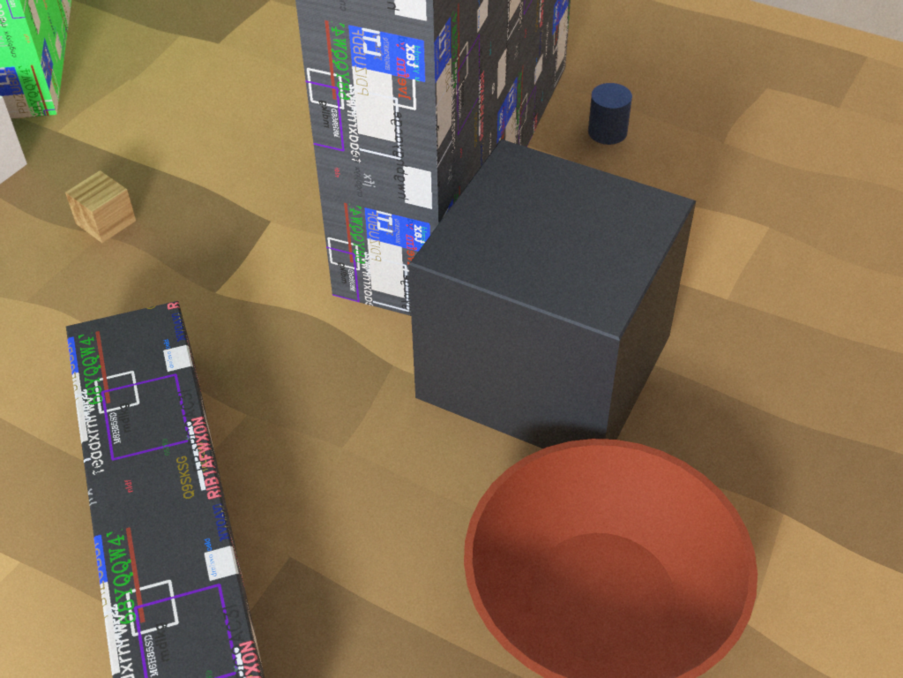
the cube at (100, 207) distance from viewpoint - 55.7cm
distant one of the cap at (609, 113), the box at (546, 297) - the cap
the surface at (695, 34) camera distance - 67.5cm
